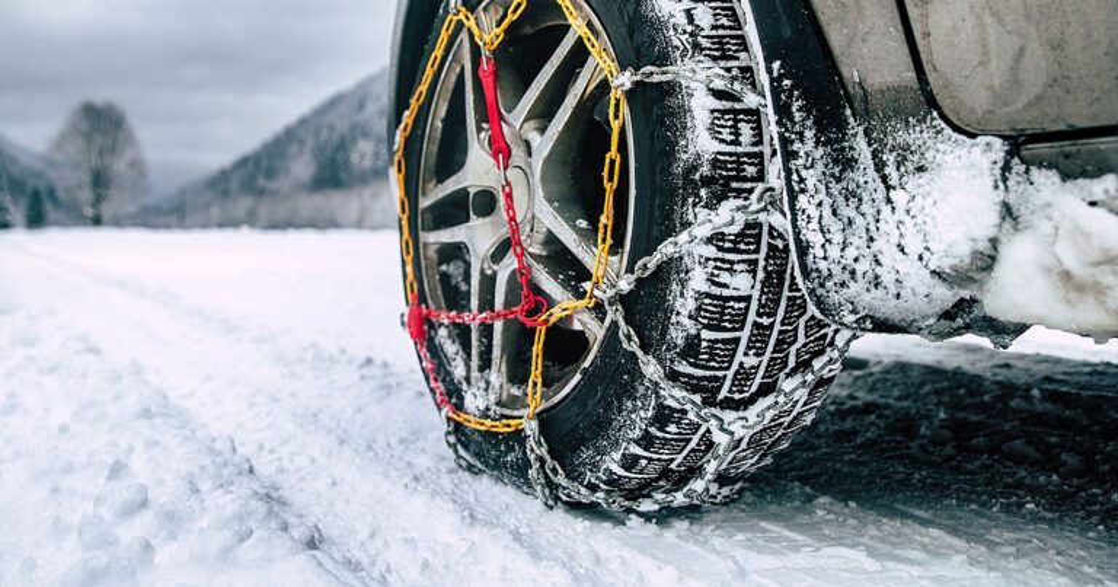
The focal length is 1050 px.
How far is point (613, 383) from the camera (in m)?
1.03
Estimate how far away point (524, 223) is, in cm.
115.1
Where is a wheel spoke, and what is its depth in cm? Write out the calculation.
Location: (502, 327)
Edge pixels: (501, 380), (505, 259)
Size in pixels = √((505 − 501)² + (380 − 259)²) = 121 px
Physical size ≈ 14.0 cm
Depth = focal length × physical size / size in pixels = 1050 × 14.0 / 121 = 121.5 cm
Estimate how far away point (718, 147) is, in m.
0.92
